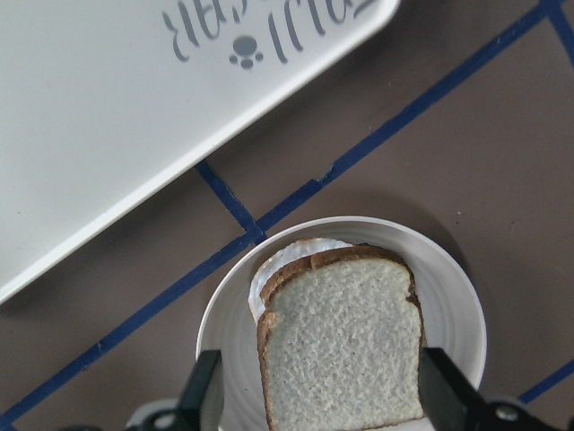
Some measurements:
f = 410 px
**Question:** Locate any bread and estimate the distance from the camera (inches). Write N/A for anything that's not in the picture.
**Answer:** (346,347), 10.1 inches

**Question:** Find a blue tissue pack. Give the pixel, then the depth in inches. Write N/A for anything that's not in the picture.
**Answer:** N/A

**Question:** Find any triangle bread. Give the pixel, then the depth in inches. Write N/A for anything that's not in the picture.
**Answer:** N/A

